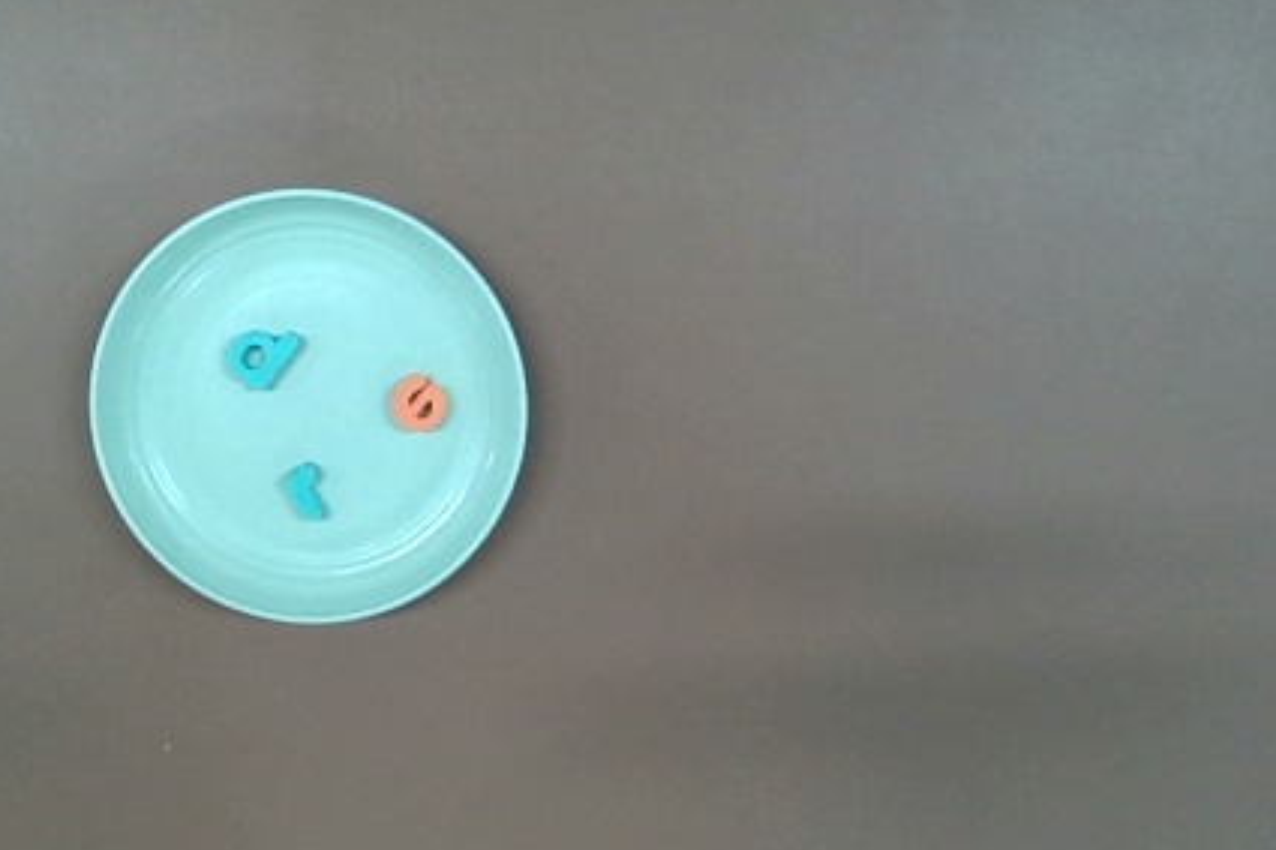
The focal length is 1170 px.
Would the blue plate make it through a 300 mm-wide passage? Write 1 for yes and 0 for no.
1
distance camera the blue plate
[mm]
552 mm
